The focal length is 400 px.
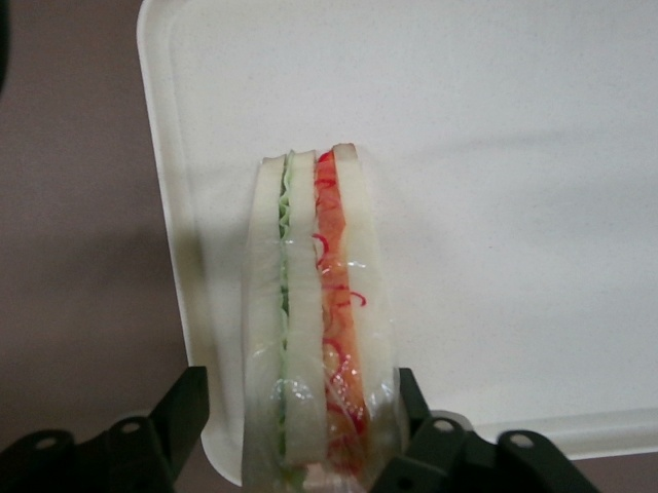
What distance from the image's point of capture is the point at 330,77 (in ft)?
0.637

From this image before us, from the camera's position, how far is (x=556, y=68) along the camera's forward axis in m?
0.197

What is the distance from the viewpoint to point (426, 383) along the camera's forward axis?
0.730 ft

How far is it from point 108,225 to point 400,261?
0.503ft

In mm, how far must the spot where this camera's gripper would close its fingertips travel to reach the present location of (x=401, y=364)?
76

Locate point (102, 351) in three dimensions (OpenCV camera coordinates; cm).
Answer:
(-12.6, 5.5, 21.7)

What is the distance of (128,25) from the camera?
19.0cm

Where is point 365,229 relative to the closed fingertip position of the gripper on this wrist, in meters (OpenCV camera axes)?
(0.027, -0.062, 0.007)

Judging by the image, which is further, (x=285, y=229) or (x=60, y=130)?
(x=60, y=130)

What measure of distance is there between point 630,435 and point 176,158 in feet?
0.969

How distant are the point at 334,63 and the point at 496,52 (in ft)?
0.262

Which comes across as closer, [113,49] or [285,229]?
[285,229]

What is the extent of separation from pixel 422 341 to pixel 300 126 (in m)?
0.130

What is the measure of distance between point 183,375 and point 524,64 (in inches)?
8.25

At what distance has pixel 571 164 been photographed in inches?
8.08

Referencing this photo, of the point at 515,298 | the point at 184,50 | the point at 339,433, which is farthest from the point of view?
the point at 515,298

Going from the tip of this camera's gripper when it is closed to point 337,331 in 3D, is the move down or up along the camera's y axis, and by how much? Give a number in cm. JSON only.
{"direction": "up", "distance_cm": 2.5}

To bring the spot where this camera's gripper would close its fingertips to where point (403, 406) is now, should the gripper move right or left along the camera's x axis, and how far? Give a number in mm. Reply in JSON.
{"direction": "right", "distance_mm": 35}

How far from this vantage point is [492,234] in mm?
210

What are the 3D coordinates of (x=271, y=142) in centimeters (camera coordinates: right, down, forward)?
(-3.0, -5.4, 19.8)

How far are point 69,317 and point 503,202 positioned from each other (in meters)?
0.239

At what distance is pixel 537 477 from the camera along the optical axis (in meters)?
0.089

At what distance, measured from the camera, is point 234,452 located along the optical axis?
0.720ft

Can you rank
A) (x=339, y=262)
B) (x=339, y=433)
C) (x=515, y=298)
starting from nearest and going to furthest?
(x=339, y=433) < (x=339, y=262) < (x=515, y=298)

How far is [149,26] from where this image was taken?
18.5 cm

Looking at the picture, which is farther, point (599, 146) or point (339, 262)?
point (599, 146)

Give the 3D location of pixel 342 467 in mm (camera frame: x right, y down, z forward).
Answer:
(3, 67, 123)
